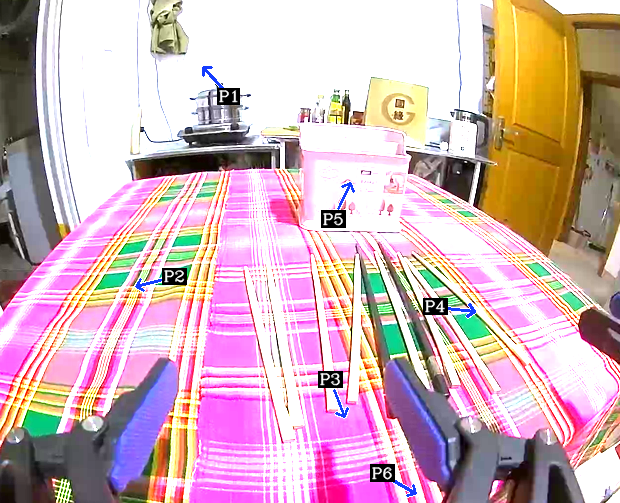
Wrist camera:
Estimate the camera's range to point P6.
11.7 cm
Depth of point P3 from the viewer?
16.4 cm
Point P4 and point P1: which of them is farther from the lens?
Point P1
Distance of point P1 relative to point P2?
169.9 cm
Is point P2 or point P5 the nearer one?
Point P2
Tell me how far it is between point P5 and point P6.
34.6 cm
